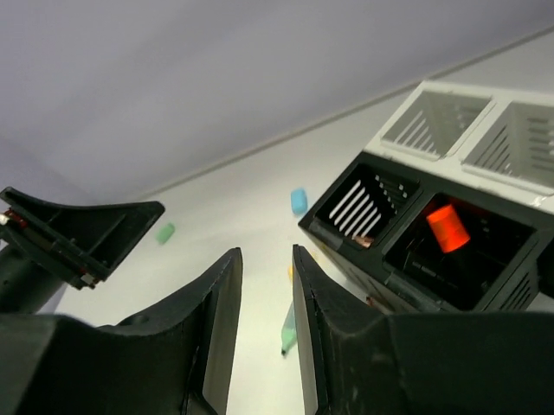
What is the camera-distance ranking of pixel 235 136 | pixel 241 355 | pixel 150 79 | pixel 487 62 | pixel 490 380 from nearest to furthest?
pixel 490 380
pixel 241 355
pixel 487 62
pixel 150 79
pixel 235 136

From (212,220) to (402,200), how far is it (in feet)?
1.324

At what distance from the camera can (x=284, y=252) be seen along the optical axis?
1.691 feet

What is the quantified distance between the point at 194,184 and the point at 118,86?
252 millimetres

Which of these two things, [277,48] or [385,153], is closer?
[385,153]

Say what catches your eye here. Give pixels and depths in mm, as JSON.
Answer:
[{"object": "mint block", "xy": [164, 232], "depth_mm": 710}, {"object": "white tray", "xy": [474, 130], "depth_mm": 295}, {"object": "orange marker", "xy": [447, 226], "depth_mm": 270}, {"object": "black box", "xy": [332, 228], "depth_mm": 318}]

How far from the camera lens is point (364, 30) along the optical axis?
1.797ft

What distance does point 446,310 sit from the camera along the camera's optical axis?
0.741 ft

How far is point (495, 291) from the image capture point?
215 millimetres

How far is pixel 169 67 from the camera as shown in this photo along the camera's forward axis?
0.633 m

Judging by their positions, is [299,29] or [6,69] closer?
[299,29]

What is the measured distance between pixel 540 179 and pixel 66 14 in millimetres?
729

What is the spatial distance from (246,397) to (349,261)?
24.2 centimetres

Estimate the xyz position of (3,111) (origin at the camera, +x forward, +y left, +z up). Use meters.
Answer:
(0.754, 0.613, 0.219)

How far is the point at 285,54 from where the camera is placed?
592 millimetres

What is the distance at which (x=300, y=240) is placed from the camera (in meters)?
0.511

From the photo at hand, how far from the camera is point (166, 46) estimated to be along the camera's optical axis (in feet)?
1.969

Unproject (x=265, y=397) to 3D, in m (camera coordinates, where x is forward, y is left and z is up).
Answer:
(0.400, 0.016, -0.220)
